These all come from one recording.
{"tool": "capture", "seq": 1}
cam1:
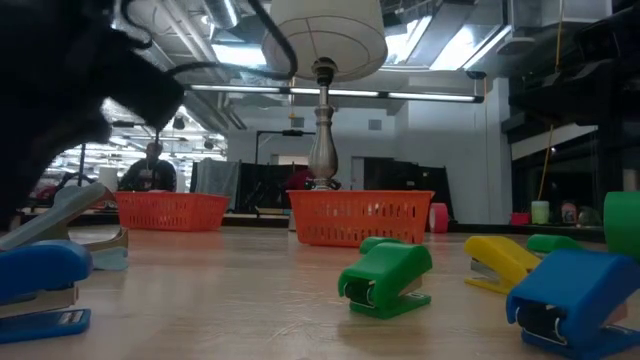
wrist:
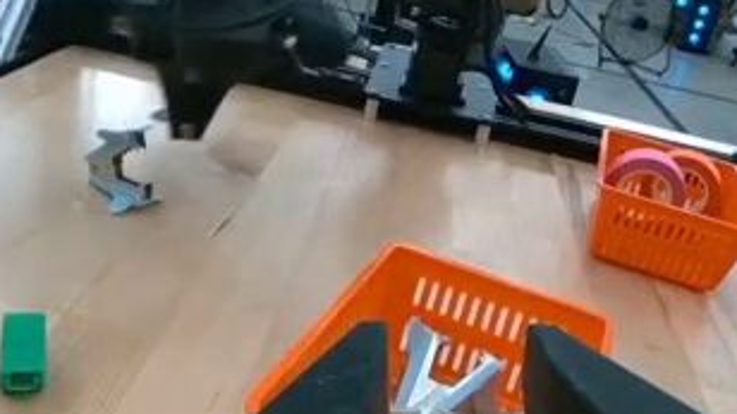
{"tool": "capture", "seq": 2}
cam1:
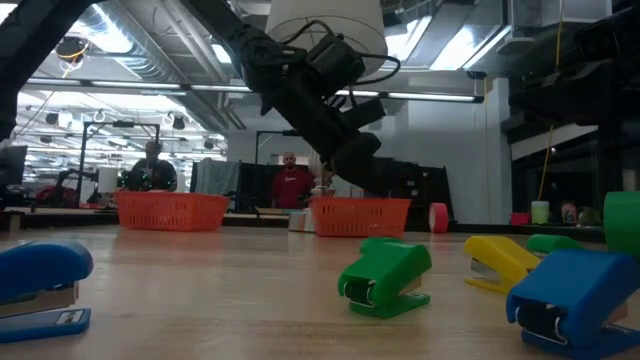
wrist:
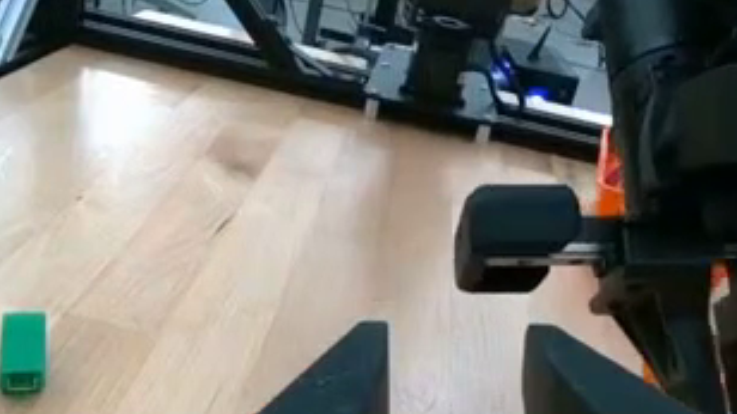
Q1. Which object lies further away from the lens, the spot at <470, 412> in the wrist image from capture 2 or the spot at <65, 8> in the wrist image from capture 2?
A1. The spot at <65, 8> in the wrist image from capture 2, I'd say.

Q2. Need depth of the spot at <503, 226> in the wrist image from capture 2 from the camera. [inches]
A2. 10.5 inches, roughly.

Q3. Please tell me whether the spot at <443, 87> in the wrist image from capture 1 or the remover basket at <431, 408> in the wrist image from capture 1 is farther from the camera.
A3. The spot at <443, 87> in the wrist image from capture 1, it's more distant.

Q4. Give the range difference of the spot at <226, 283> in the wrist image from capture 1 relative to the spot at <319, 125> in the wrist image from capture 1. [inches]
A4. Just about -10.0 inches.

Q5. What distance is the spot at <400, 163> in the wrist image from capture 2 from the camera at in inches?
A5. Roughly 24.9 inches.

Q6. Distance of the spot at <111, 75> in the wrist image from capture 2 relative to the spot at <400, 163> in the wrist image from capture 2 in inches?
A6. About 10.5 inches apart.

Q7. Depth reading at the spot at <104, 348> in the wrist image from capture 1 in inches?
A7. The depth is 13.9 inches.

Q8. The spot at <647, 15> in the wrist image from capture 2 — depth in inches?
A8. Roughly 11.7 inches from the viewpoint.

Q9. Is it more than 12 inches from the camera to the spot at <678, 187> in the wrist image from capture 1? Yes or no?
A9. yes

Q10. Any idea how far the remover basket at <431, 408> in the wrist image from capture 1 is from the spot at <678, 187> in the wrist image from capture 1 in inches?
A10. About 12.9 inches.

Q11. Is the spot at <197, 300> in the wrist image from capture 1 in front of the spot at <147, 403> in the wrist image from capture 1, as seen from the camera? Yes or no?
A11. no

